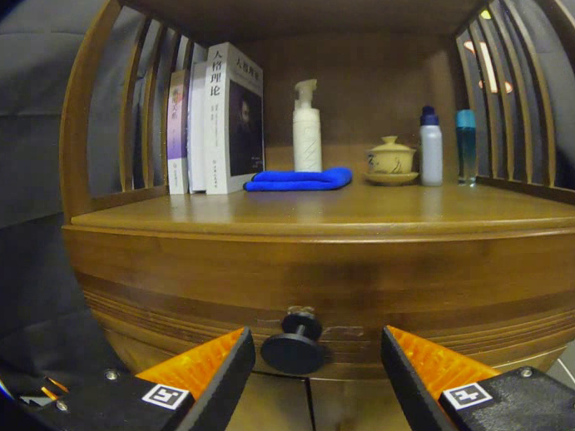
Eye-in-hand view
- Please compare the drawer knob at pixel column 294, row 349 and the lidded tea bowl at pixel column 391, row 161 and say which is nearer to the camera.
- the drawer knob
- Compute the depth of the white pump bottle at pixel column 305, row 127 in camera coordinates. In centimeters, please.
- Estimated at 40.7 centimeters.
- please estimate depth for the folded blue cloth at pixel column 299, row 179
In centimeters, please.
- Roughly 37.4 centimeters from the viewpoint.
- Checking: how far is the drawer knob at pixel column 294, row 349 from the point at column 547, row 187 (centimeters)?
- About 31.4 centimeters.
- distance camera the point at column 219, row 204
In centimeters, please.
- It's 29.0 centimeters away.
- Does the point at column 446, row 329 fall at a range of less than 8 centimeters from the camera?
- no
